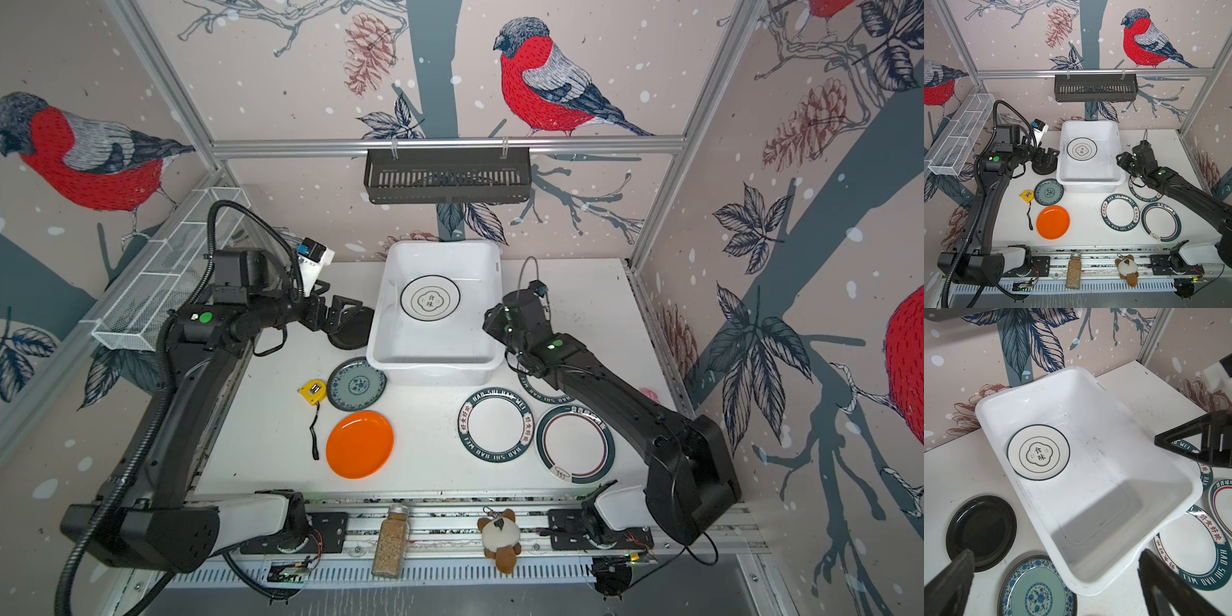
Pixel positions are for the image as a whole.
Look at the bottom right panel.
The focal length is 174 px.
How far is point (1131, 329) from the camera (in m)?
0.67
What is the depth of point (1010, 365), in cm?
49.4
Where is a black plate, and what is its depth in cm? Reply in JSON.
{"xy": [981, 532], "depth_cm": 39.5}
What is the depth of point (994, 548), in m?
0.38
